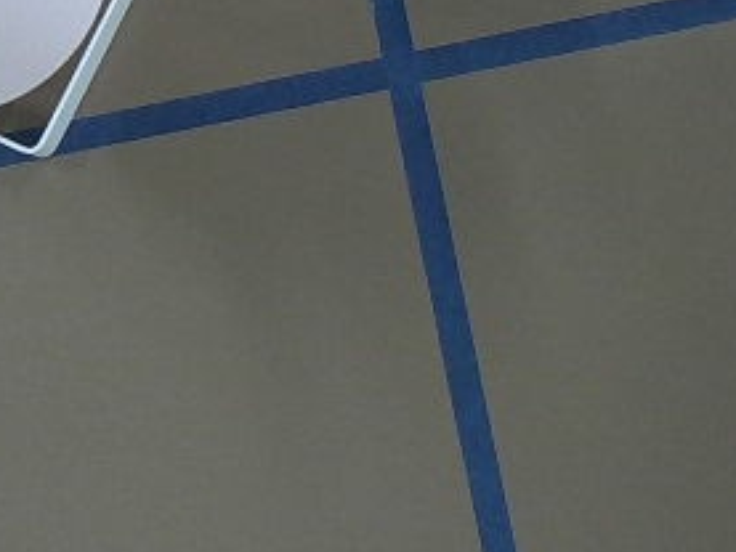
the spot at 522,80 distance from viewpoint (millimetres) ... 373
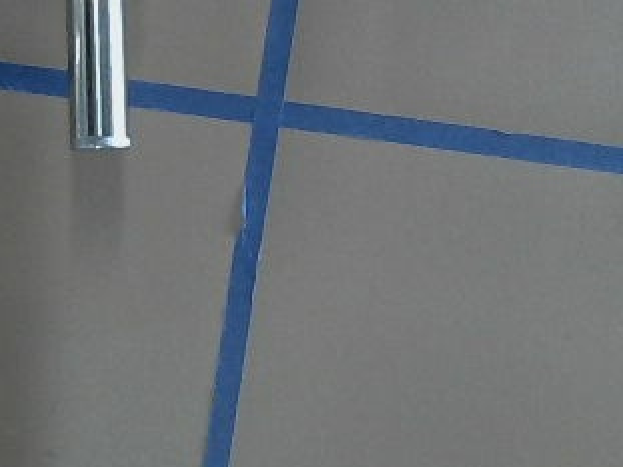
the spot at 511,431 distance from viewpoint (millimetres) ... 373
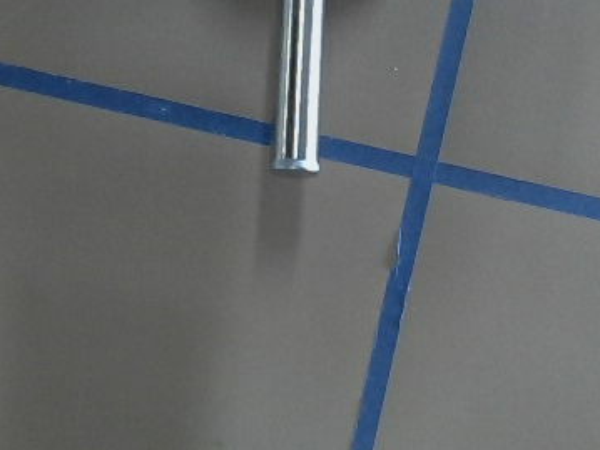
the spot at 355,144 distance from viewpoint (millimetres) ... 343
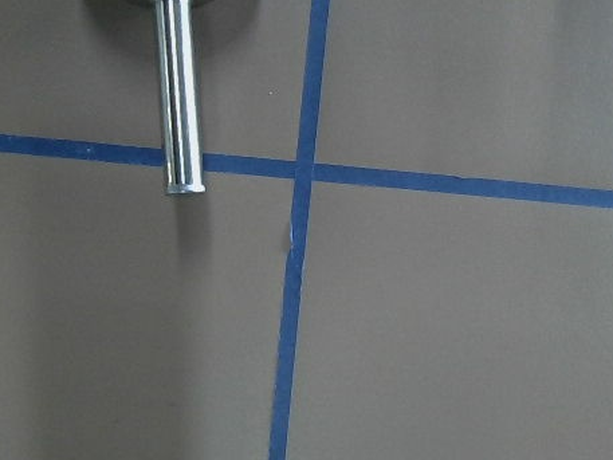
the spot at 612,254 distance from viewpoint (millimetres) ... 355
